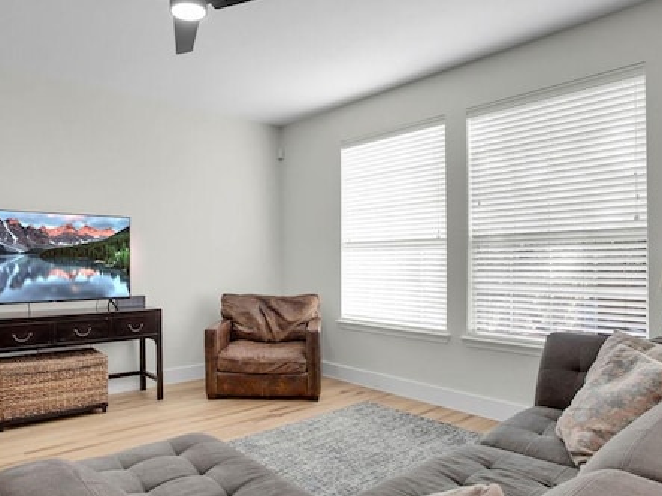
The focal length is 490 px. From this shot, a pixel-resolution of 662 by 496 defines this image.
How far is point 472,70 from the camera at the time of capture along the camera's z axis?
382 cm

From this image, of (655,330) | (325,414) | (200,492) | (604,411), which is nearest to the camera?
(200,492)

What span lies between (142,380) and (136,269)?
100 cm

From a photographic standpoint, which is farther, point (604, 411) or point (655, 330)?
point (655, 330)

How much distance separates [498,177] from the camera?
12.1ft

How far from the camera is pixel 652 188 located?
3.00 metres

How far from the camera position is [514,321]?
356 cm

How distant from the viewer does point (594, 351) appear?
240cm

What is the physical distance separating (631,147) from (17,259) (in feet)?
13.9

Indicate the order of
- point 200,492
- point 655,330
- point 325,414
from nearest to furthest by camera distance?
point 200,492, point 655,330, point 325,414

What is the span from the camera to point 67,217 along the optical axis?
373 cm

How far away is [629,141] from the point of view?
10.2 feet

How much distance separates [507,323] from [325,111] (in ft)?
8.92

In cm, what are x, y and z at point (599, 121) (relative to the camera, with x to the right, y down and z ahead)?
(169, -80, 321)

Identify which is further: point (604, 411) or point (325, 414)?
point (325, 414)

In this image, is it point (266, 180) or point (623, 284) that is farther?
point (266, 180)

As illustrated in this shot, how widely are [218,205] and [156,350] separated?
1.61 metres

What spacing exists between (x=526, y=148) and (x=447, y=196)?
2.22 feet

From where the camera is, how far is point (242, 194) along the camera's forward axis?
5.18m

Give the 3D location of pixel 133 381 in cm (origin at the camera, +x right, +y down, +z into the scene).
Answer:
(-180, 122, 429)

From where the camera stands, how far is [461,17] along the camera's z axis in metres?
3.12

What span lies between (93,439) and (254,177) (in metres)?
3.08

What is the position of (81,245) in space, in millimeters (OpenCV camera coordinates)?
(-2019, -17, 3794)
